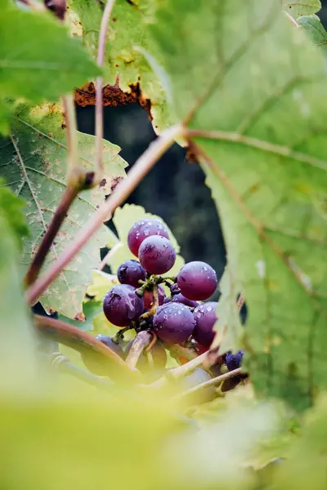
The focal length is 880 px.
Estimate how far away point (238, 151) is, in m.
0.243
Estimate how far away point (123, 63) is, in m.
0.347
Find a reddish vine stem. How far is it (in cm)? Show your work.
Location: (106, 208)
Opposite edges: (28, 301), (178, 125)
Size in the image = √((178 - 28)² + (301 - 125)²) = 231 px
Actual size ≈ 6.3 cm
Distance from the camera = focal length · actual size / size in the image = 880 · 6.3 / 231 = 24.0 cm
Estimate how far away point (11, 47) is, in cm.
22.5
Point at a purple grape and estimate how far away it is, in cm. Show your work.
Location: (205, 323)
Opposite edges: (203, 345), (207, 303)
Size in the image = √((207 - 203)² + (345 - 303)²) = 42 px
Actual size ≈ 1.6 cm
Distance from the camera = focal length · actual size / size in the image = 880 · 1.6 / 42 = 33.5 cm
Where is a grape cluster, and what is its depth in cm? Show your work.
Location: (154, 301)
Opposite edges: (131, 228), (203, 375)
Size in the image = √((203 - 131)² + (375 - 228)²) = 164 px
Actual size ≈ 6.4 cm
Distance from the camera = focal length · actual size / size in the image = 880 · 6.4 / 164 = 34.3 cm
